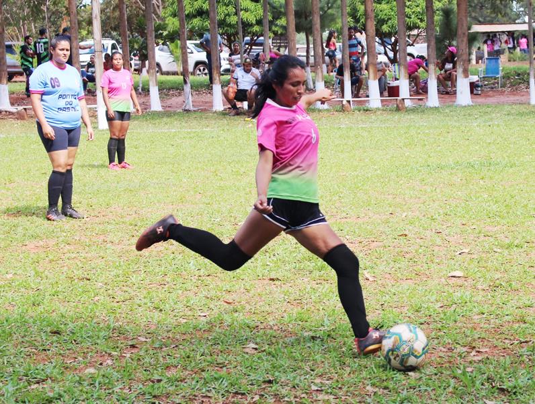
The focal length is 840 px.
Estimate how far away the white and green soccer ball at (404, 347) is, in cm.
484.0
